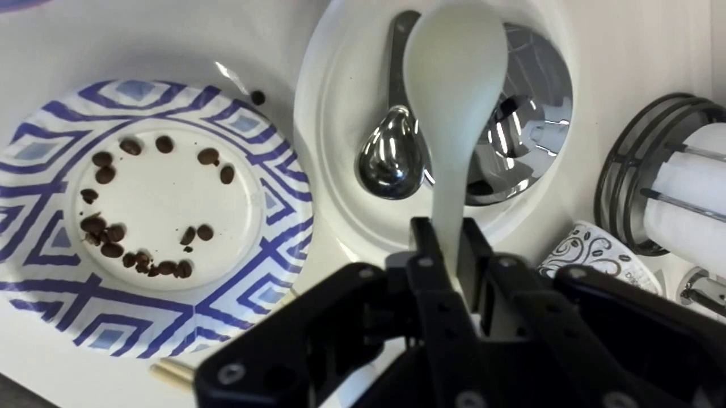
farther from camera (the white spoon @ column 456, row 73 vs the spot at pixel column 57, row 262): the spot at pixel column 57, row 262
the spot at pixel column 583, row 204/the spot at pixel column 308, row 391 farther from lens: the spot at pixel column 583, row 204
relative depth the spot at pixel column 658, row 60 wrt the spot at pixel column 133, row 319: 5.3 inches
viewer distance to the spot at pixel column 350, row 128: 10.3 inches
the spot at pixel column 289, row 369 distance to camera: 3.4 inches
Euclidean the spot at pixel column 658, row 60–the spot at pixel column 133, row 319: 17.6 inches
